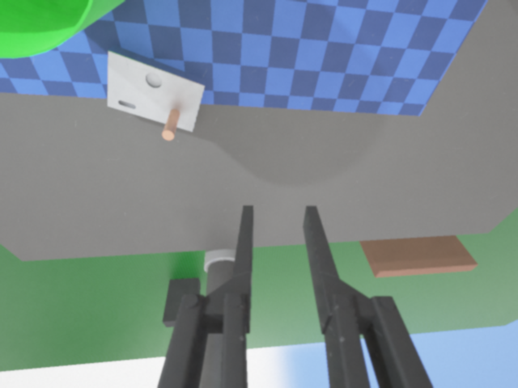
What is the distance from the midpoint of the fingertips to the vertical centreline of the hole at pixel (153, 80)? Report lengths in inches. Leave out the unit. 4.2
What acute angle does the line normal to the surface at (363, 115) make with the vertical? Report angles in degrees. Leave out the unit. 1
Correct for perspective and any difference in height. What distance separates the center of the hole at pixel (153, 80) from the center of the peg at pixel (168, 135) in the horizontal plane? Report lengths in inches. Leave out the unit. 1.6
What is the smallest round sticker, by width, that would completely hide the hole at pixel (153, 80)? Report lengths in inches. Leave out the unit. 0.7
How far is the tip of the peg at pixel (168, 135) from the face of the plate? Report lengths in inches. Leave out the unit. 1.9
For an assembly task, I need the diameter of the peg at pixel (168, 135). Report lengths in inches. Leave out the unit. 0.5
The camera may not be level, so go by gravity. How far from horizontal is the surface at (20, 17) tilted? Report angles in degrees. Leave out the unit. 88
